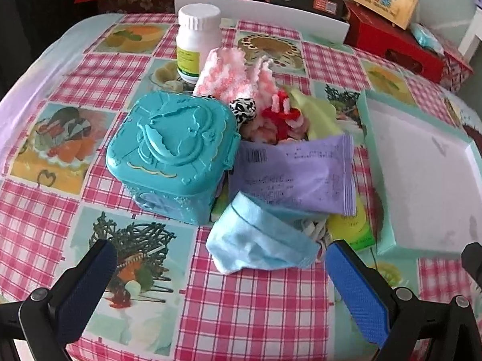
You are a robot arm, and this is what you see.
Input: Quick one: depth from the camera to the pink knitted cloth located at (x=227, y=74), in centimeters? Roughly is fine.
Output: 25
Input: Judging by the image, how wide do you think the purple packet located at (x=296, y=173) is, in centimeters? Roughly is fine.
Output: 6
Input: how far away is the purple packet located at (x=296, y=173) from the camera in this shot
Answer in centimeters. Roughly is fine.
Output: 18
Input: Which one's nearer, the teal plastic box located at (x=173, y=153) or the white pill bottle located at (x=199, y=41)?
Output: teal plastic box
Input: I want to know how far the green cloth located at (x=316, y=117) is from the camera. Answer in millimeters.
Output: 242
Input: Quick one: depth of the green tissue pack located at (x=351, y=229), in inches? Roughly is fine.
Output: 8
